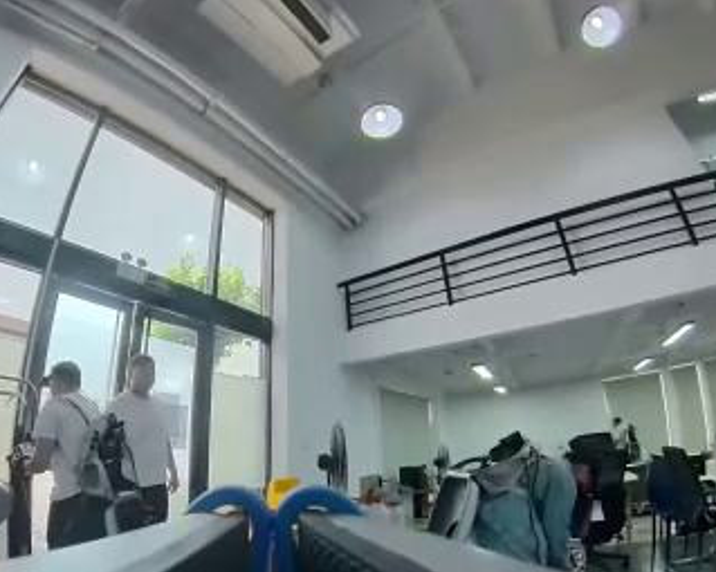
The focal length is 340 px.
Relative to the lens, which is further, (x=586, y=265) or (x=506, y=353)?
(x=506, y=353)

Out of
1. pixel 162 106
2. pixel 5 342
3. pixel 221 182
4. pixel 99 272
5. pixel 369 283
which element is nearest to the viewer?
pixel 5 342

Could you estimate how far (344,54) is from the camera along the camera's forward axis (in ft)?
13.722

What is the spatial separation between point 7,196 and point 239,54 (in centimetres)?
320.7

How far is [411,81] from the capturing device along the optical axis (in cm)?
460.8

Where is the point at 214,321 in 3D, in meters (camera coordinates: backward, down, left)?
(-3.245, 0.344, 1.469)

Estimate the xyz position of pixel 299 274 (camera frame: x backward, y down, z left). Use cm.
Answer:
(-443.0, -15.9, 75.7)

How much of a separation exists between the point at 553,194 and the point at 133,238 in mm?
4604

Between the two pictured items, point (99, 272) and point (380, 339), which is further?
point (380, 339)

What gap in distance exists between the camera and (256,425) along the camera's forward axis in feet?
11.163

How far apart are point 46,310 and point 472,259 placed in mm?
4423

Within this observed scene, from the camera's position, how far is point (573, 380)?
5.857 m

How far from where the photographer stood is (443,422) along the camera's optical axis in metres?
6.672

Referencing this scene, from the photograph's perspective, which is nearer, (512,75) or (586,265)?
(586,265)

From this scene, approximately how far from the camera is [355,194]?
222.45 inches

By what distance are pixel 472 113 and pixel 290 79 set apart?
105.00 inches

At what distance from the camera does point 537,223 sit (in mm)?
3933

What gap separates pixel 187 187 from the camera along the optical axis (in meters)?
3.572

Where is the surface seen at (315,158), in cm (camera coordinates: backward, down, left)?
(-539.6, -207.4, 63.0)

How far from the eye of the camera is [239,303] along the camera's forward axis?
3832mm

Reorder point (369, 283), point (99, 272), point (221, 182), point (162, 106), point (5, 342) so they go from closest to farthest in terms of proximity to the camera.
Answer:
point (5, 342)
point (99, 272)
point (162, 106)
point (221, 182)
point (369, 283)

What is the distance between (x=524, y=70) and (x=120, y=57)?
200.50 inches

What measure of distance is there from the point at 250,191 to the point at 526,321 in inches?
144.24
